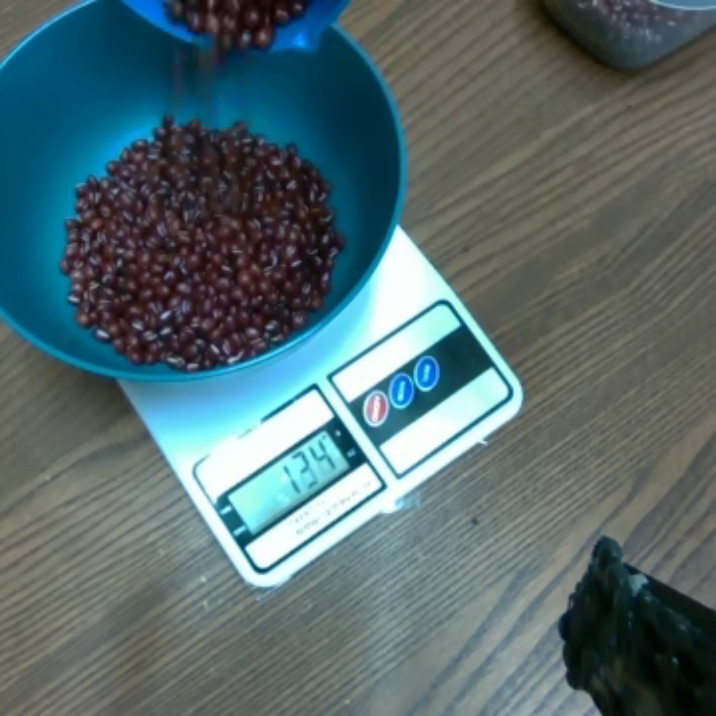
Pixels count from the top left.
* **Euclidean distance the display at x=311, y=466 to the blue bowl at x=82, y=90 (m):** 0.19
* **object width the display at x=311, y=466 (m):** 0.02
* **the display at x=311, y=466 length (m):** 0.05
